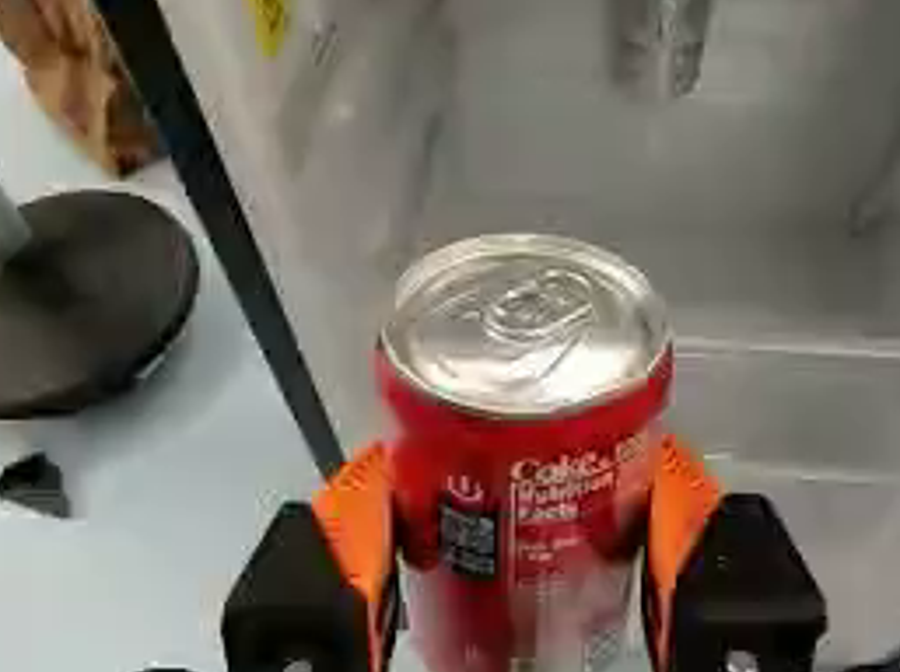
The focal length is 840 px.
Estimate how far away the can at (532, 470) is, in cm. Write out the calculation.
Physical span ≈ 4.8 cm
Edge pixels: (393, 470), (653, 470)
Apparent span = 653 − 393 = 260 px
Depth = focal length × physical span ÷ apparent span = 840 × 4.8 ÷ 260 = 15.5 cm
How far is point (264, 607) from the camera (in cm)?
13.0
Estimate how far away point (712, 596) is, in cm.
13.8
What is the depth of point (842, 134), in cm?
68.2
